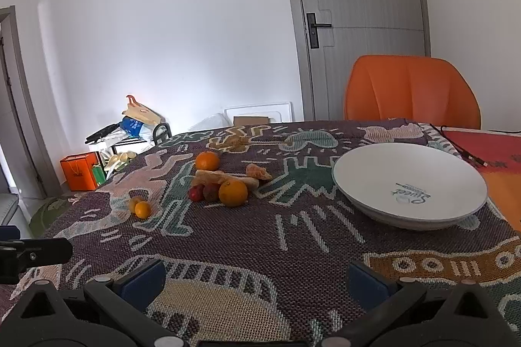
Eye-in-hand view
**Question:** Can you tell me if the big orange at x=233, y=191 is right or left of the white plate at x=405, y=185 in this shot?
**Answer:** left

**Question:** Would the big orange at x=233, y=191 be too wide for fingers opened to 21 millimeters?
**Answer:** yes

